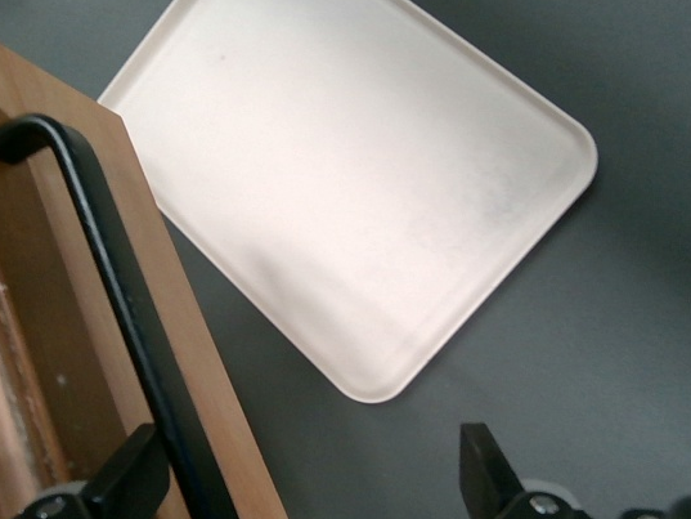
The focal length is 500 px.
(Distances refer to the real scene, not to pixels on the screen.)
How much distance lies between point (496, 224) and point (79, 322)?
29.8 centimetres

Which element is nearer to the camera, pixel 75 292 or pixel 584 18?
pixel 75 292

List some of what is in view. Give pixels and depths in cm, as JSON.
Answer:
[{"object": "handle", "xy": [117, 286], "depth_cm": 14.7}]

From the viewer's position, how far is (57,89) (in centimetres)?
21.2

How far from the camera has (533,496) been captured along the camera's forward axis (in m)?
0.10

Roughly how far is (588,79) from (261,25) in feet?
0.89

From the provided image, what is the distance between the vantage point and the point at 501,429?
36.7cm

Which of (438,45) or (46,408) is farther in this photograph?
(438,45)

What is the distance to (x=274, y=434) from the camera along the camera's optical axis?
40.5cm

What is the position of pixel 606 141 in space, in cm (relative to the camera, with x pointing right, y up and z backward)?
(19.2, 8.7, -36.5)

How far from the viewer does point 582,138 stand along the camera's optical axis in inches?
14.43

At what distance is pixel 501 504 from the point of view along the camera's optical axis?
10.3 centimetres

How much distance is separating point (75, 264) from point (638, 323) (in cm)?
35.6

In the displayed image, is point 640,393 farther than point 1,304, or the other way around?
point 640,393

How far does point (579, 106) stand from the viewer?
14.61 inches

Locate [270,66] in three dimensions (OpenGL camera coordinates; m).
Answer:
(-0.064, 0.166, -0.426)

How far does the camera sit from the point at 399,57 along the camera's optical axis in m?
0.40

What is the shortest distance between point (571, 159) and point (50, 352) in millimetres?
354
